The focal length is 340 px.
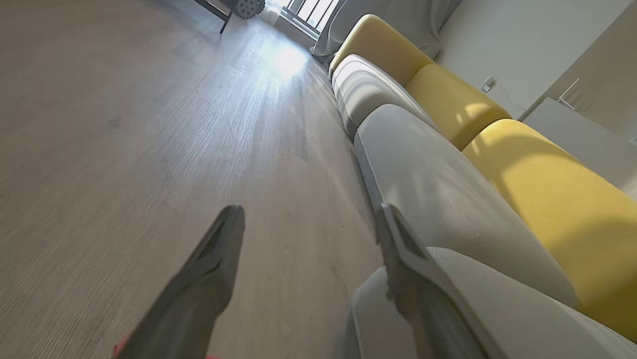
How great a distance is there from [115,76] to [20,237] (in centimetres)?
68.5

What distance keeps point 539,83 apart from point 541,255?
4.889 ft

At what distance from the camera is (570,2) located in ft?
7.08

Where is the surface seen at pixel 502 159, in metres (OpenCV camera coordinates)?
(0.885, -0.096, 1.608)

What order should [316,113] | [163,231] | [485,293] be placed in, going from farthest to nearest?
[316,113] → [163,231] → [485,293]

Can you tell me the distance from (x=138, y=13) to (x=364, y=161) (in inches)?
50.01

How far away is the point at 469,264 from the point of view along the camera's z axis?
2.091 feet

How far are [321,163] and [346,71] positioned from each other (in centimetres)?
122.0

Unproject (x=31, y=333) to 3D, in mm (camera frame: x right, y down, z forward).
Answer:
(-395, 212, 447)

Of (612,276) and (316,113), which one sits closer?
(612,276)

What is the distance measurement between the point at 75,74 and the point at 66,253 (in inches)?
25.11

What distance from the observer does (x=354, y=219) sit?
1269 mm

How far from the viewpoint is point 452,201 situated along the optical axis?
3.328ft

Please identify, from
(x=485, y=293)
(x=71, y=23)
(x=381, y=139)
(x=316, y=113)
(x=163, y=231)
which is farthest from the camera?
(x=316, y=113)

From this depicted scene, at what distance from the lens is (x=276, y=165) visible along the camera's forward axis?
48.47 inches

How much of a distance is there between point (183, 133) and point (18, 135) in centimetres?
41.7

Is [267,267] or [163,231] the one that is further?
[267,267]

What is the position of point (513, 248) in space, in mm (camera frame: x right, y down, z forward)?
(535, 190, 918)

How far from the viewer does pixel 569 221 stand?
3.909 ft

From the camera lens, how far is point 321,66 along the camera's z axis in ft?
10.52

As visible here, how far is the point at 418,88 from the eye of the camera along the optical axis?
262.1cm

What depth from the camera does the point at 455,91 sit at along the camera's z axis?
2.20 meters

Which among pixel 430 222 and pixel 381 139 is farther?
pixel 381 139
